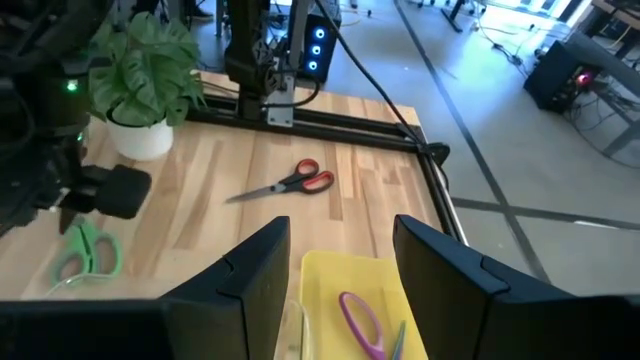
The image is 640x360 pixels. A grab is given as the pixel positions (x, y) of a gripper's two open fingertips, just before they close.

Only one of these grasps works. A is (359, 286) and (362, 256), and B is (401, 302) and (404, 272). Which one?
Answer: A

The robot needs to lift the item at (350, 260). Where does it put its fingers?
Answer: [[367, 255], [371, 294]]

